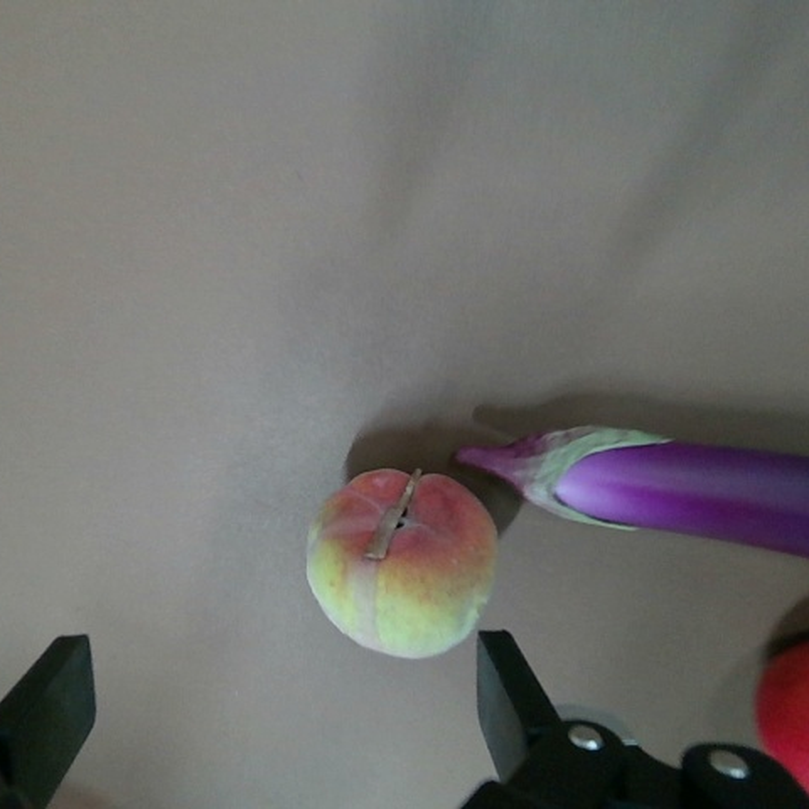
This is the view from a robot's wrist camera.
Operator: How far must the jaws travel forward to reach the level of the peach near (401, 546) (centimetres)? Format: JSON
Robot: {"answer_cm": 7.1}
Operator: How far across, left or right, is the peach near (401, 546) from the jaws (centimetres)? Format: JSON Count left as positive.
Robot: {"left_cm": -3.7}
